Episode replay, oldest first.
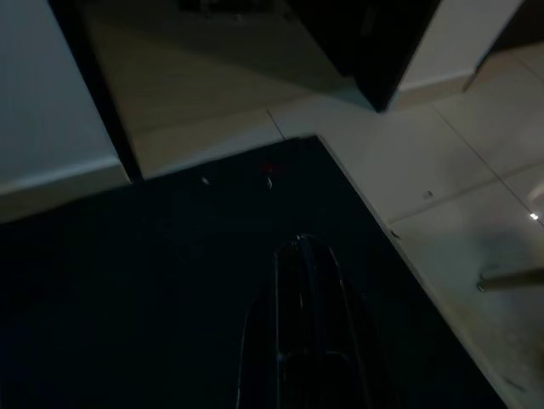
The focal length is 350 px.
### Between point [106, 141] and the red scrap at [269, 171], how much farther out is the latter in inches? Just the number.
7.9

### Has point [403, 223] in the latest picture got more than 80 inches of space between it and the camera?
Nope.

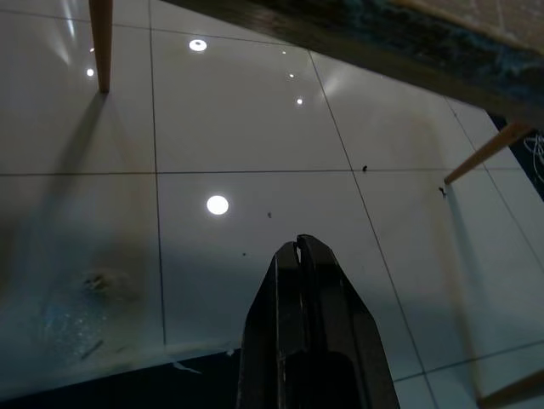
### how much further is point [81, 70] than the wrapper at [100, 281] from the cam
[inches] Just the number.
9.6

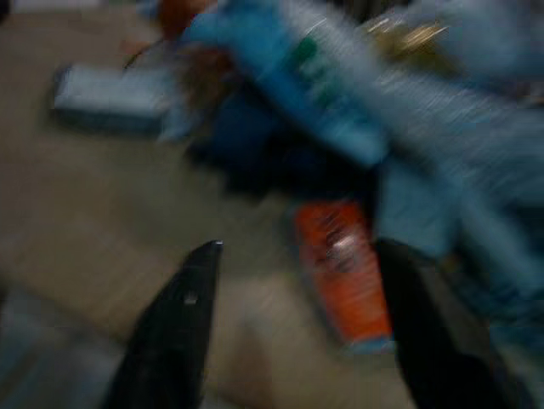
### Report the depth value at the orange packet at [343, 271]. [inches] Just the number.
8.2

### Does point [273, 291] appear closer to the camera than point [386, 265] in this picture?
Nope.

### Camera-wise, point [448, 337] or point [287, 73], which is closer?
point [448, 337]

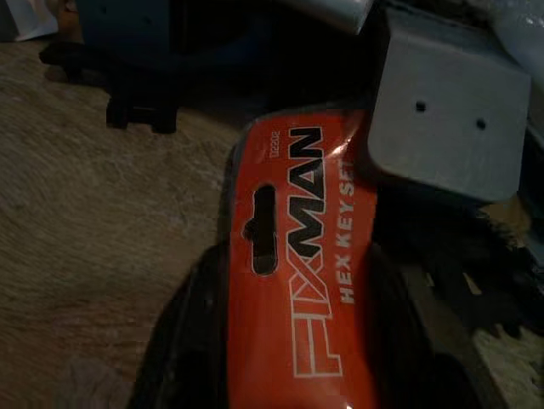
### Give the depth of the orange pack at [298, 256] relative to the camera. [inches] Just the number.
3.9

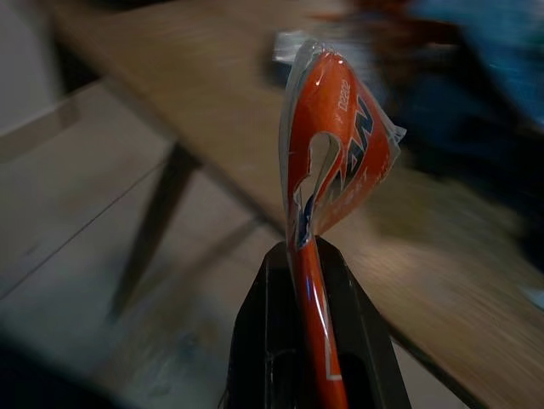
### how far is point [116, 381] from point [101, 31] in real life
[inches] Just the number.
31.2

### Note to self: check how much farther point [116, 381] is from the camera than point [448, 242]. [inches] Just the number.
22.9

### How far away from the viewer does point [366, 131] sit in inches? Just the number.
3.9

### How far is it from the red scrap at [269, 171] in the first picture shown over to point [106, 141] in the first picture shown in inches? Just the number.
17.4

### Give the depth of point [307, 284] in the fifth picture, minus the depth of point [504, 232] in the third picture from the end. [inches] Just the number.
-6.2

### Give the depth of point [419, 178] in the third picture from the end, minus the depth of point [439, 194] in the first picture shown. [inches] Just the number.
-32.5

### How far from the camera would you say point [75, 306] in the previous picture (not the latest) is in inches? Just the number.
4.1

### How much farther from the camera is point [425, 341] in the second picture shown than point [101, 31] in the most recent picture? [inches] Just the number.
24.6

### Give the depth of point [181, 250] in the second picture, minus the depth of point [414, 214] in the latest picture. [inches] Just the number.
24.2

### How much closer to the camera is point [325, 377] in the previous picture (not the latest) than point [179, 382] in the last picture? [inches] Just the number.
29.7

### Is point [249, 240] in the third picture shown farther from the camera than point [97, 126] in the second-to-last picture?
Yep.

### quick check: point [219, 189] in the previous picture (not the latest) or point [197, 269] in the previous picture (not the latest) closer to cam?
point [197, 269] in the previous picture (not the latest)

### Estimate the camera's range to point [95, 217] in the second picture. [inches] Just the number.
33.1

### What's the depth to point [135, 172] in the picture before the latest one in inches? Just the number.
5.4

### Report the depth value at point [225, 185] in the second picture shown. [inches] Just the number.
38.4

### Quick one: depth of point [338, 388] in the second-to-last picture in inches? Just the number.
3.3

